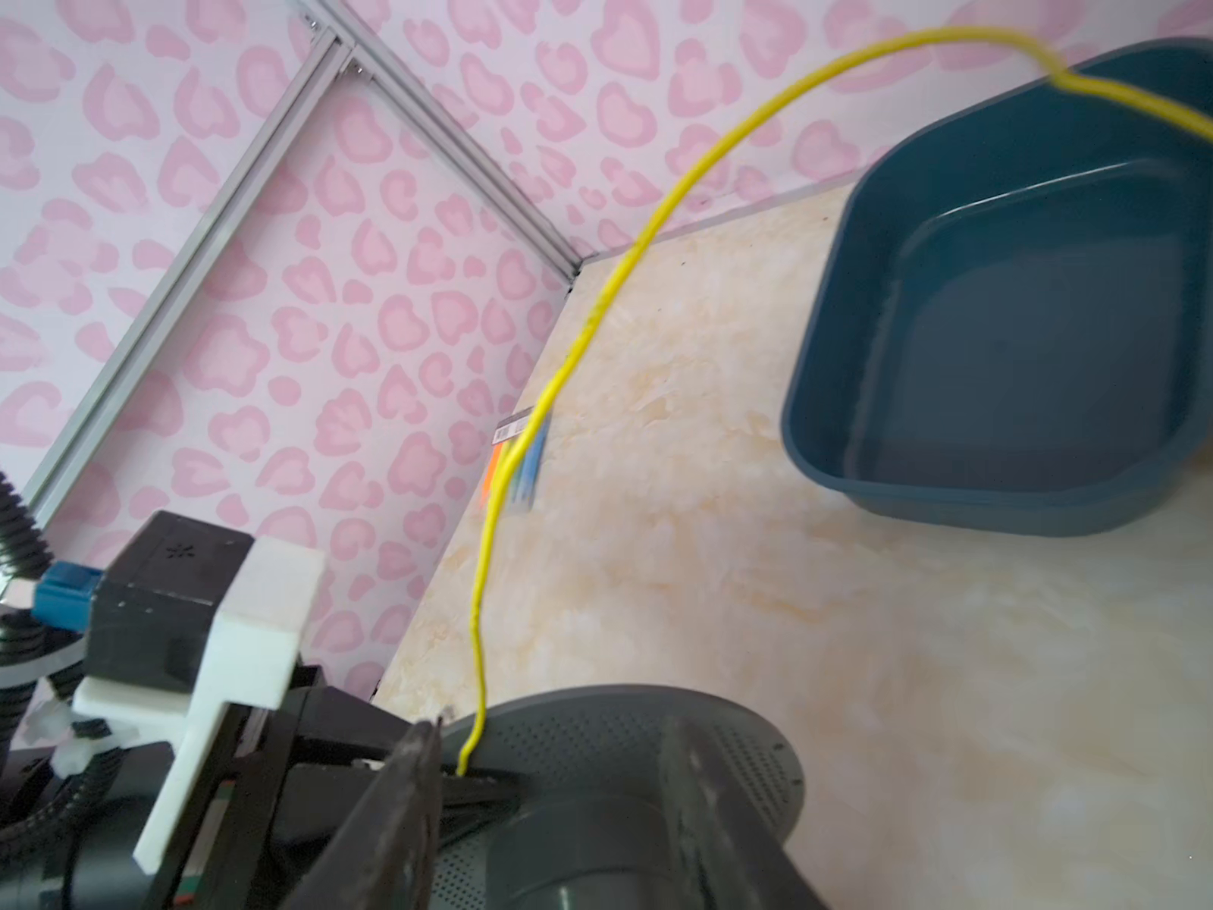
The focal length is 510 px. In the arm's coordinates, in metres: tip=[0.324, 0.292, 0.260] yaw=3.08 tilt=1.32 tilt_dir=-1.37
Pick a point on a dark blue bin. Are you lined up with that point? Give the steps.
Dark blue bin: at (1009, 384)
Spot straight below the gripper: (942, 864)
Offset right in the picture ≈ 0.130 m
Offset up in the picture ≈ 0.194 m
Picture right, in the arm's axes = (cos(yaw), sin(yaw)) = (cos(3.08), sin(3.08)) = (-0.998, 0.062)
Picture up, in the arm's axes = (-sin(yaw), cos(yaw)) = (-0.062, -0.998)
Move = offset right · picture right + offset up · picture up = 0.130 · (-0.998, 0.062) + 0.194 · (-0.062, -0.998) = (-0.142, -0.186) m
New position = tip + move = (0.324, 0.292) + (-0.142, -0.186) = (0.182, 0.106) m
Distance to move = √((-0.142)² + (-0.186)²) = 0.234 m
Lined up (within 0.02 m)? 0.234 ≥ 0.02, so no
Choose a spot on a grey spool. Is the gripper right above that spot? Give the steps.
Grey spool: at (579, 741)
Spot straight below the gripper: (942, 864)
Offset right in the picture ≈ -0.054 m
Offset up in the picture ≈ 0.026 m
Picture right, in the arm's axes = (cos(yaw), sin(yaw)) = (cos(3.08), sin(3.08)) = (-0.998, 0.062)
Picture up, in the arm's axes = (-sin(yaw), cos(yaw)) = (-0.062, -0.998)
Move = offset right · picture right + offset up · picture up = -0.054 · (-0.998, 0.062) + 0.026 · (-0.062, -0.998) = (0.052, -0.029) m
New position = tip + move = (0.324, 0.292) + (0.052, -0.029) = (0.376, 0.263) m
Distance to move = √(0.052² + (-0.029)²) = 0.060 m
Lined up (within 0.02 m)? 0.060 ≥ 0.02, so no
